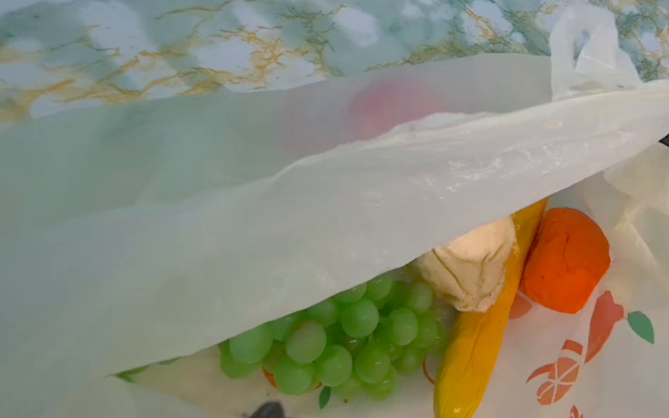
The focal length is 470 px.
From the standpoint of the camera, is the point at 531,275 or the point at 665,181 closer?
the point at 665,181

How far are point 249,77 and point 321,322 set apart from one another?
0.153 meters

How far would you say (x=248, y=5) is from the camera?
0.334m

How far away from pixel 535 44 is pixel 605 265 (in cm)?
22.8

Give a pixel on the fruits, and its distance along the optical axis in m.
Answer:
(345,339), 0.277 m

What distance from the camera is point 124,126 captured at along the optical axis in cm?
30.1

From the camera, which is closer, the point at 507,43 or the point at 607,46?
the point at 607,46

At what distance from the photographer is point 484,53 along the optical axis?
1.231 ft

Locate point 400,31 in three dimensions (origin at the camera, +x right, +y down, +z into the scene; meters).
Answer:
(0.052, -0.129, 0.359)

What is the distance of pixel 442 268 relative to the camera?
275 millimetres

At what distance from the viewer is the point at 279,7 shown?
339 millimetres

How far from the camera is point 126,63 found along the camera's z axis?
1.012 feet

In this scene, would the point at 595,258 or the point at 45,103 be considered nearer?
the point at 595,258

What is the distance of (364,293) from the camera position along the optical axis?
274mm

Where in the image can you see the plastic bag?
[287,216]

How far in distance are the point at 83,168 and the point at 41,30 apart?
0.075 metres

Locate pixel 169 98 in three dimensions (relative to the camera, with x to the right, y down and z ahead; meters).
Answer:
(-0.090, -0.063, 0.310)

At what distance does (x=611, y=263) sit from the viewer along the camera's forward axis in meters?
0.242

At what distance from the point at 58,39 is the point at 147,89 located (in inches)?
1.86
